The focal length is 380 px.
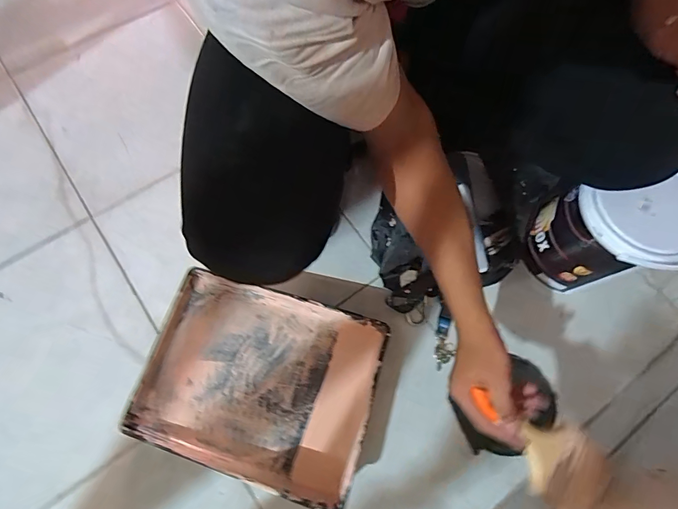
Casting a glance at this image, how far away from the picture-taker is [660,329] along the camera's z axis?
730 millimetres

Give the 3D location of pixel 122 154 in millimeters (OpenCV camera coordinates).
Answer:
(-433, -199, 733)

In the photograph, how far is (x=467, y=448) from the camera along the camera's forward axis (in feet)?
2.02

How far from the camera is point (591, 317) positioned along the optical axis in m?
0.73

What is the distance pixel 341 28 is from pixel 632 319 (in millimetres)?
761

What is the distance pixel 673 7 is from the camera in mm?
414

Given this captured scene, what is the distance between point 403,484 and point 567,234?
0.48 meters

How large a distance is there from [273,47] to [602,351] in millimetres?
754

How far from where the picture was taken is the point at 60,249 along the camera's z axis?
642 millimetres

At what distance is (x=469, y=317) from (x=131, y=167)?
0.67 metres

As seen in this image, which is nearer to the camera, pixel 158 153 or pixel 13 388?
pixel 13 388

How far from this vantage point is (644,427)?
1.890 feet

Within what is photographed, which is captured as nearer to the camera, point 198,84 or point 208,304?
point 198,84

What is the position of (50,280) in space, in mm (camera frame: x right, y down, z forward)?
(-509, 46, 629)

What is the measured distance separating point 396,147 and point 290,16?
0.759ft

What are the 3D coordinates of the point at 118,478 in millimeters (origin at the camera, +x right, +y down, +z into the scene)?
(-334, 339, 536)

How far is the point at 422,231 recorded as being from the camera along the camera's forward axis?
473mm

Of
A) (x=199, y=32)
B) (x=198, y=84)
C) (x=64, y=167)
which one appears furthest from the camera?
(x=199, y=32)

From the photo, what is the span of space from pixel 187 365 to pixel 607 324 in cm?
74.3

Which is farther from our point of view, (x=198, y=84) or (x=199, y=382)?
(x=199, y=382)

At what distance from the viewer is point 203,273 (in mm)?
628

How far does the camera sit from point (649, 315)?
29.13 inches

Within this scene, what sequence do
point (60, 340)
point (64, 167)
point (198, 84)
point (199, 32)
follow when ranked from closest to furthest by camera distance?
point (198, 84), point (60, 340), point (64, 167), point (199, 32)
